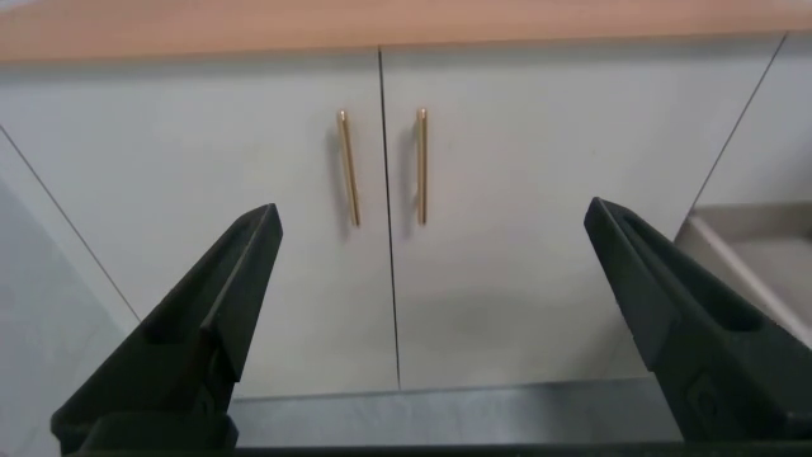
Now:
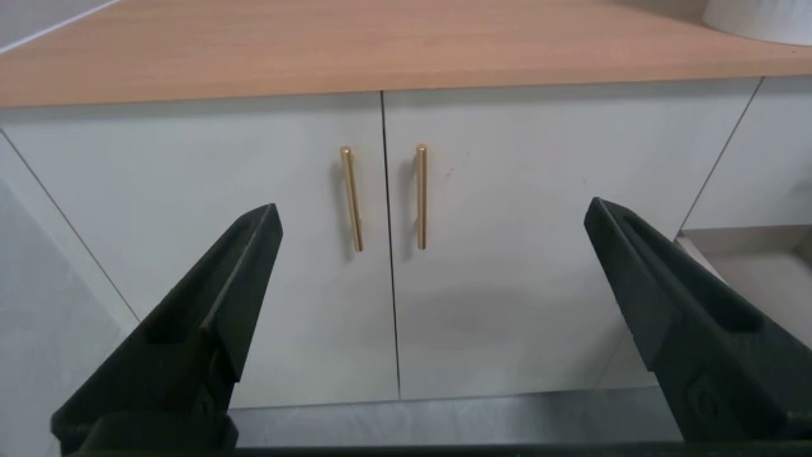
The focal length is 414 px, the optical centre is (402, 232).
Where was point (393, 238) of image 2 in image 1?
[393, 213]
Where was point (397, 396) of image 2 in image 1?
[397, 386]
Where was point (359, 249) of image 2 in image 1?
[357, 225]
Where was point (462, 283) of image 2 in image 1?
[464, 264]
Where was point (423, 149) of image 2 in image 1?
[423, 116]
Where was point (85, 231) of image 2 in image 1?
[67, 205]
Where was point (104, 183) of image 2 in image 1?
[86, 151]
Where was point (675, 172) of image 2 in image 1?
[689, 142]
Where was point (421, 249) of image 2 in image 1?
[422, 229]
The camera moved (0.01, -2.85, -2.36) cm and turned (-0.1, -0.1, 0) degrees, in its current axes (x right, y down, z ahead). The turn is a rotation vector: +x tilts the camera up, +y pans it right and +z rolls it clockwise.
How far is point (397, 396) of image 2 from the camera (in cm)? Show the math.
Same point in image 1: (397, 386)
Lens distortion: small
With the camera's turn undone = (397, 386) rotated by (0.1, 0.1, 0) degrees = (398, 385)
Disparity in y = 385 - 396 = -11 px
Pixels from centre = 385 - 232 = 153 px
Depth = (focal length · move down - pixels from centre · move ahead) / disparity = (414 · (-2.85) - 153 · (-2.36)) / (-11) = (-1179.9 - (-361.08)) / (-11) = -818.82 / (-11) = 74.4 cm
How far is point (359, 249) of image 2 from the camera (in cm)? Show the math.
Same point in image 1: (357, 225)
Lens distortion: small
With the camera's turn undone = (357, 225) rotated by (0.1, 0.1, 0) degrees = (358, 224)
Disparity in y = 224 - 249 = -25 px
Pixels from centre = 224 - 232 = -8 px
Depth = (focal length · move down - pixels from centre · move ahead) / disparity = (414 · (-2.85) - (-8) · (-2.36)) / (-25) = (-1179.9 - 18.88) / (-25) = -1198.78 / (-25) = 48.0 cm
